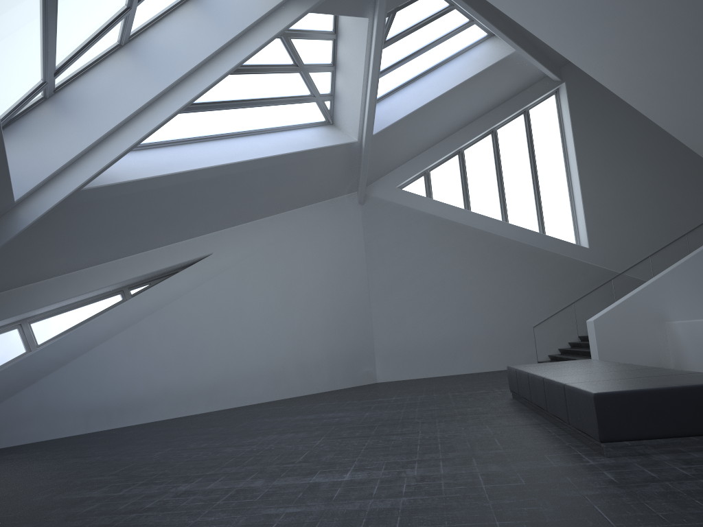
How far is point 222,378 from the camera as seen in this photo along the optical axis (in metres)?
14.0

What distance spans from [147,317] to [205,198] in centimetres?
296

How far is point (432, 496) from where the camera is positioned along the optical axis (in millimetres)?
4598

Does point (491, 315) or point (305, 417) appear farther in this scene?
point (491, 315)

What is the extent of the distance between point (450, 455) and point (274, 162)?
10354 millimetres

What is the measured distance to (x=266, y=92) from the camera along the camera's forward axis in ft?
49.0

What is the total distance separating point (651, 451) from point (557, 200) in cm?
1680

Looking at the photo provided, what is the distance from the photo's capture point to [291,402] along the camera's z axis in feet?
46.6

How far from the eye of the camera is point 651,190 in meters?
21.0

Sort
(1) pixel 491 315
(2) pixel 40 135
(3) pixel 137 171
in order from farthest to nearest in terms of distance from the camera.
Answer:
(1) pixel 491 315
(3) pixel 137 171
(2) pixel 40 135

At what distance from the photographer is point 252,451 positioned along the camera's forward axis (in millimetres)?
7526

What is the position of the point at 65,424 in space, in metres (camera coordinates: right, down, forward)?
(-5.21, 2.94, 11.10)

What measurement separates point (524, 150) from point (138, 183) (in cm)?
1395

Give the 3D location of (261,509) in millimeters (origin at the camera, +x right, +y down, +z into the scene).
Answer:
(-692, 1885, 4664)

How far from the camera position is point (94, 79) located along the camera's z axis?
10.5 meters

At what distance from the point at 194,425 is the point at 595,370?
6936 mm

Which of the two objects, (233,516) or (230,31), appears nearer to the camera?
(233,516)

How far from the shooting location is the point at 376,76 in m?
15.6

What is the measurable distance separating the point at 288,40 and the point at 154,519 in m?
12.1

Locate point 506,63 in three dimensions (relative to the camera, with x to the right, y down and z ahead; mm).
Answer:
(4885, -6287, 19128)

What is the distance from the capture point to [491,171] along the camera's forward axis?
20861mm

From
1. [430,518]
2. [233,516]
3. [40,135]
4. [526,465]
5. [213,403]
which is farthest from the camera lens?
[213,403]

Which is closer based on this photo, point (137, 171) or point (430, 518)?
point (430, 518)
